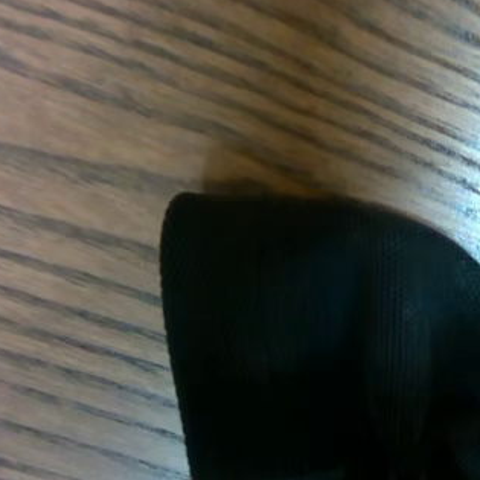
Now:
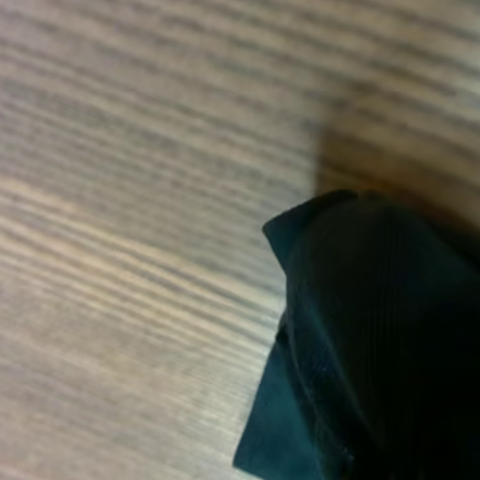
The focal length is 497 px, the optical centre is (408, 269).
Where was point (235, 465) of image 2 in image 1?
out of view
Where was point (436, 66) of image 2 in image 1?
[124, 335]
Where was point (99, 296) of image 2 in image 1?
out of view
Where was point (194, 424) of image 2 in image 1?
out of view
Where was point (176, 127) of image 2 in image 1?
out of view
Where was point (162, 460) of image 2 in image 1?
out of view
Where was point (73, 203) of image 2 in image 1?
out of view
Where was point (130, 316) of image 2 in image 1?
out of view
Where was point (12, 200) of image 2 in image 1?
out of view
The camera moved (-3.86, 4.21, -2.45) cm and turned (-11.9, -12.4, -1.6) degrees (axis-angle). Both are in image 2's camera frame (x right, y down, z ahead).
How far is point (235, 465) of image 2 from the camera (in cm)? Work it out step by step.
Same point in image 1: out of view, so can't triangulate
Depth ≈ 21.0 cm
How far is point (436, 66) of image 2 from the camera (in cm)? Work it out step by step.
Same point in image 1: (124, 335)
Lens distortion: small
Without the rotation = (124, 335) rotated by (11.9, 12.4, 1.6) degrees = (254, 224)
Disparity in x = 254 - 436 = -182 px
Pixels from centre = 254 - 408 = -154 px
Depth = (focal length * move right - pixels from centre * move ahead) / disparity = (497 * (-3.86) - (-154) * (-2.45)) / (-182) = (-1918.42 - 377.3) / (-182) = -2295.72 / (-182) = 12.6 cm
